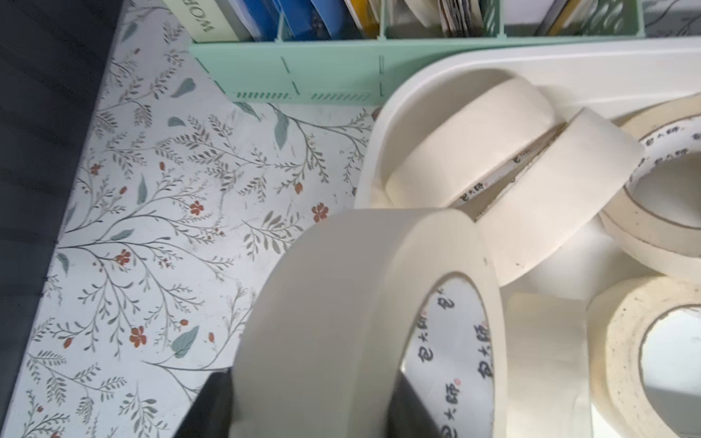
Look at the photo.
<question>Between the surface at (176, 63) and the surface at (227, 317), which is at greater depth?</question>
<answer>surface at (176, 63)</answer>
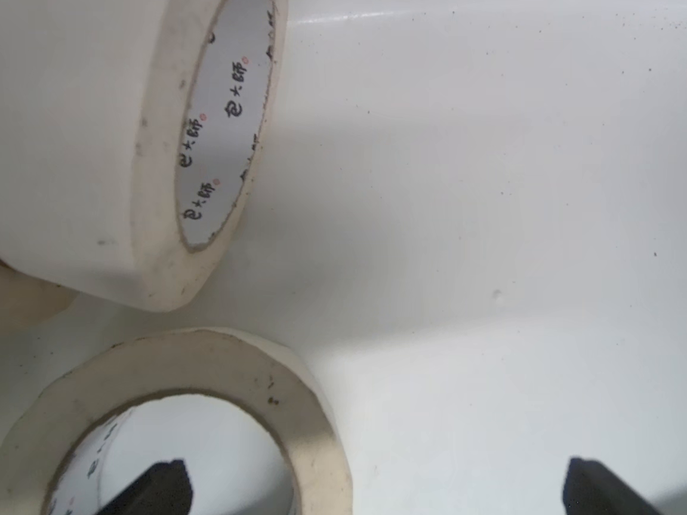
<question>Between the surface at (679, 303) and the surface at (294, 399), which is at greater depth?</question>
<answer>surface at (679, 303)</answer>
